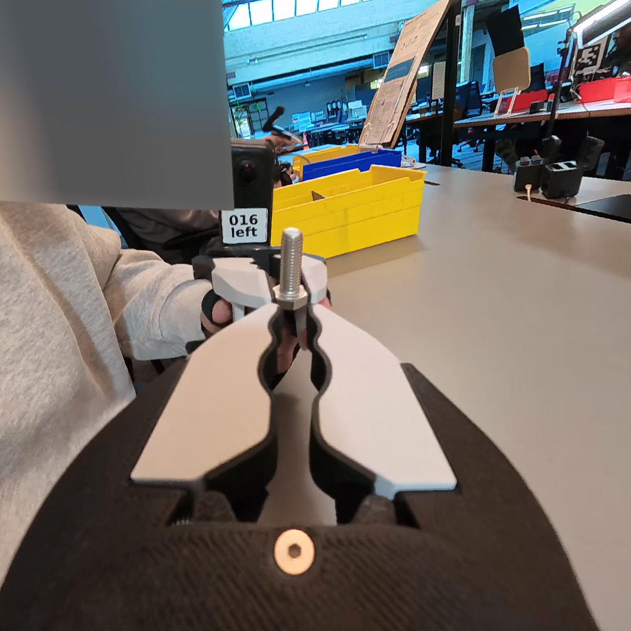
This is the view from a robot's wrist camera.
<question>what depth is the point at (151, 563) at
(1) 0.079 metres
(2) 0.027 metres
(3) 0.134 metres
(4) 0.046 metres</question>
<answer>4</answer>
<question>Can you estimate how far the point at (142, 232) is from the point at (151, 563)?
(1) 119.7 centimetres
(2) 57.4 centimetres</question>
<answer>1</answer>
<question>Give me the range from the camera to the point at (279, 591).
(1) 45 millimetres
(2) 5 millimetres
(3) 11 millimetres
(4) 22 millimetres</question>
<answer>1</answer>
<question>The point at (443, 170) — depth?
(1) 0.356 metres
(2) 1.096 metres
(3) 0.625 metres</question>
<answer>2</answer>
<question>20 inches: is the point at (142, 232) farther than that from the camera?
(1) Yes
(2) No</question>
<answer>1</answer>
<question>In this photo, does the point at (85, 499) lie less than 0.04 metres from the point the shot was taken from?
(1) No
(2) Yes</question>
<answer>1</answer>
